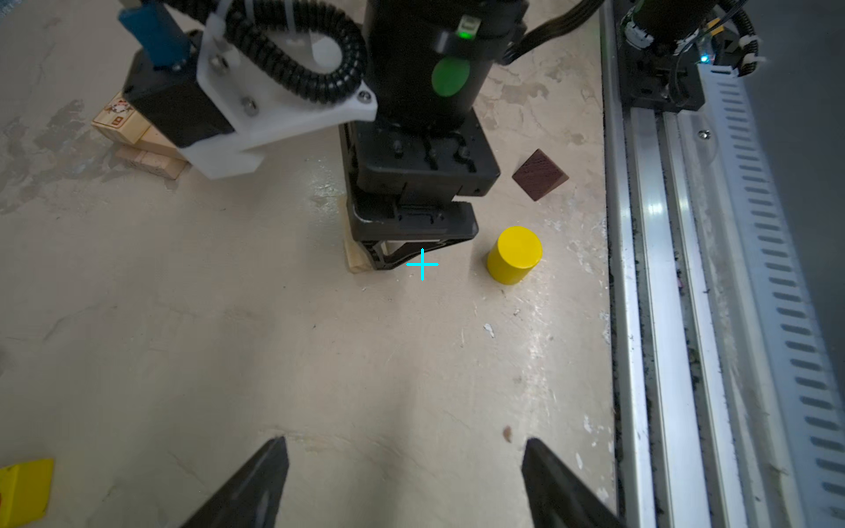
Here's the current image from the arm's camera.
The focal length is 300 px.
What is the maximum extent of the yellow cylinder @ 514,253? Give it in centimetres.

4.1 cm.

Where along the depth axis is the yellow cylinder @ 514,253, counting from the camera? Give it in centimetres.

19.8 cm.

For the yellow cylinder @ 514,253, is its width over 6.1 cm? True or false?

False.

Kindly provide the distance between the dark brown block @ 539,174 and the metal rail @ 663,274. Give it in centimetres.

11.6 cm.

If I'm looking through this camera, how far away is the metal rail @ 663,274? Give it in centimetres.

22.4 cm.

